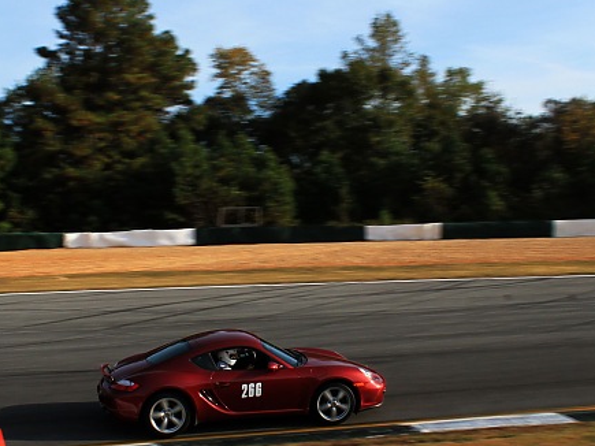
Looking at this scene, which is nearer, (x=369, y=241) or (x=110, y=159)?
(x=369, y=241)

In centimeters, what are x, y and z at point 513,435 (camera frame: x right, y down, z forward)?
(227, 223, 900)

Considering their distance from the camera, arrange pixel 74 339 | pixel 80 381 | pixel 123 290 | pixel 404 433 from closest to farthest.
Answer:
1. pixel 404 433
2. pixel 80 381
3. pixel 74 339
4. pixel 123 290

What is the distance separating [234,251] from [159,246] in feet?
14.5

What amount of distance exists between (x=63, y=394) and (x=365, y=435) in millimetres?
4306

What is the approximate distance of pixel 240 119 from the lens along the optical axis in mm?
60952

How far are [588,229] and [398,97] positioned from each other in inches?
929

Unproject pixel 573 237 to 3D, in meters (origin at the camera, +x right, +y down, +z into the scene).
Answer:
(11.90, 0.63, 37.41)

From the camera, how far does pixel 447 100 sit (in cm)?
6230

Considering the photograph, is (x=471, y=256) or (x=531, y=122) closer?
(x=471, y=256)

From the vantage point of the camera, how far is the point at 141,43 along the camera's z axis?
53.7 metres

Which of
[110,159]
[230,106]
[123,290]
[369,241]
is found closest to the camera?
[123,290]

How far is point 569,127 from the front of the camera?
5589 centimetres

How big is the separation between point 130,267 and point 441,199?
83.8 feet

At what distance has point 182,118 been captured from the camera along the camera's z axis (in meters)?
56.0

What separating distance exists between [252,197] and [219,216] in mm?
2278

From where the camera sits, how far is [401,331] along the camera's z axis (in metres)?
15.3

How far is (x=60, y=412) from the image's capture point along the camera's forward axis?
10457 mm

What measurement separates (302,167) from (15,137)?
18074 millimetres

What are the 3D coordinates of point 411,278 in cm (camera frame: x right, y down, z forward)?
(310, 152, 2355)

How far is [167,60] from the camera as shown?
2165 inches

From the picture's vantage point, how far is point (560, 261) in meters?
27.7

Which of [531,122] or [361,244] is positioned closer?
[361,244]
